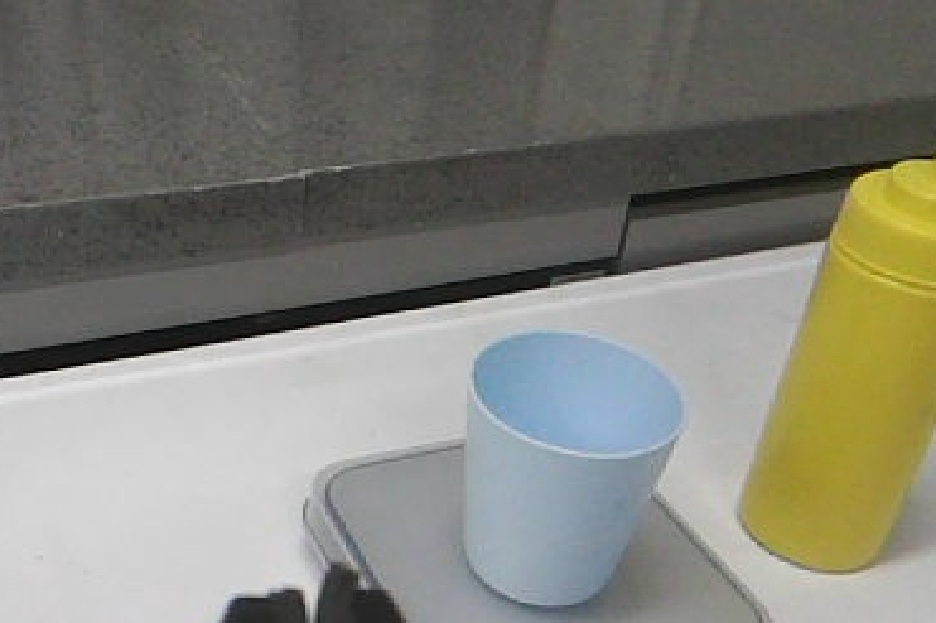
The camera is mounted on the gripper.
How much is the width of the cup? approx. 0.065 m
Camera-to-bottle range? approx. 0.457 m
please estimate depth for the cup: approx. 0.462 m
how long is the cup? approx. 0.099 m
